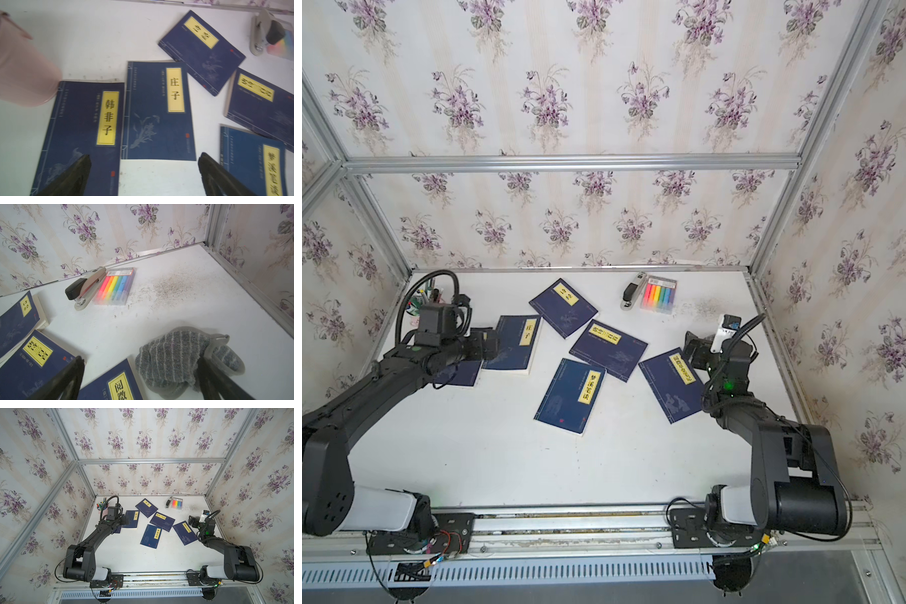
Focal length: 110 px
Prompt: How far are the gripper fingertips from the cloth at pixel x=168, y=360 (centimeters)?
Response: The fingertips are 8.7 cm from the cloth at pixel x=168, y=360.

